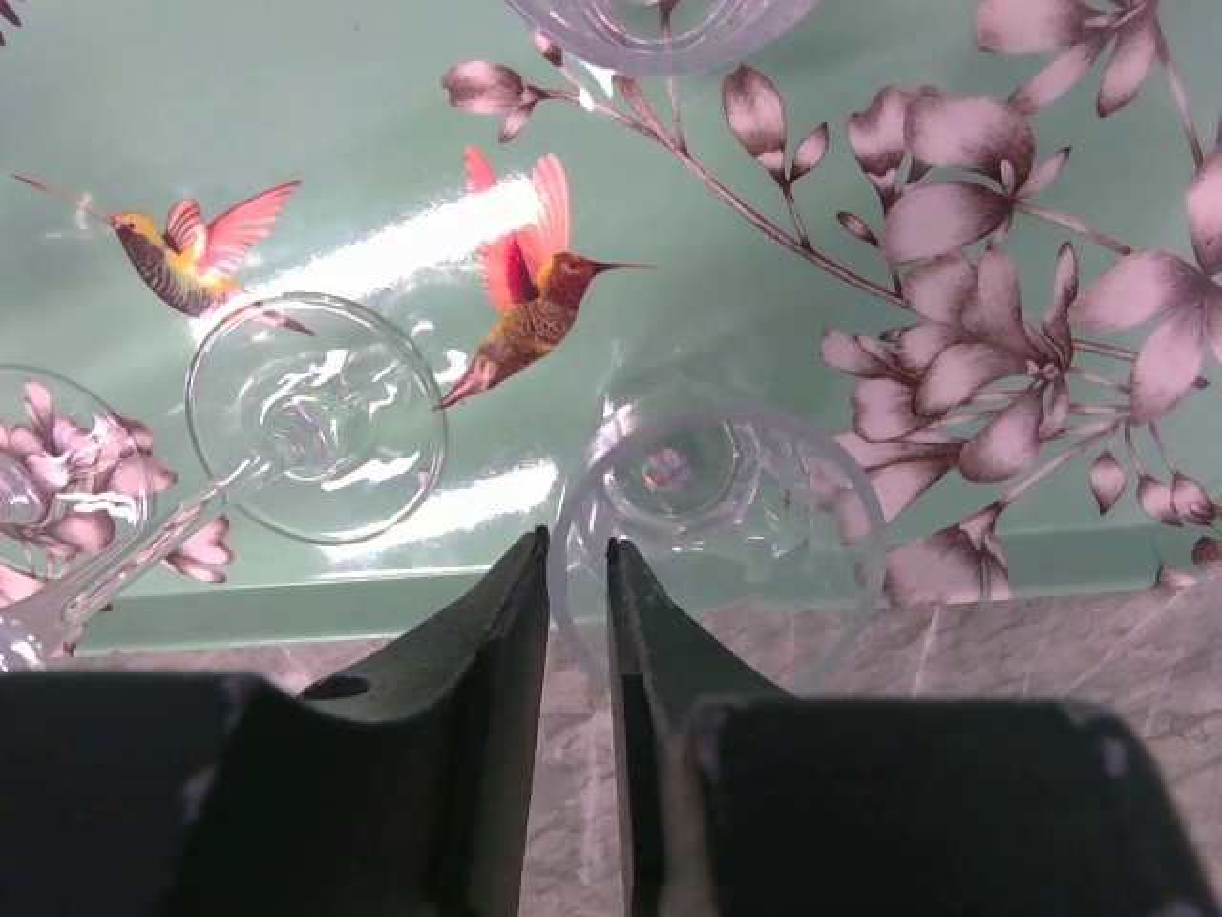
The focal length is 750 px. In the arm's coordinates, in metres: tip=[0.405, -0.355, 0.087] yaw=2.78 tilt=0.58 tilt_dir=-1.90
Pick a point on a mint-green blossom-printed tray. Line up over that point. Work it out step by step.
Mint-green blossom-printed tray: at (927, 228)
Where the gripper would land: (595, 458)
Offset right in the picture ≈ 0.083 m
Offset up in the picture ≈ 0.063 m
Picture right, in the arm's axes = (cos(yaw), sin(yaw)) = (cos(2.78), sin(2.78)) = (-0.935, 0.354)
Picture up, in the arm's axes = (-sin(yaw), cos(yaw)) = (-0.354, -0.935)
Move = offset right · picture right + offset up · picture up = 0.083 · (-0.935, 0.354) + 0.063 · (-0.354, -0.935) = (-0.100, -0.030) m
New position = tip + move = (0.405, -0.355) + (-0.100, -0.030) = (0.305, -0.385) m
Distance to move = √((-0.100)² + (-0.030)²) = 0.104 m
Lined up before the move (within 0.02 m)? 0.104 ≥ 0.02, so no
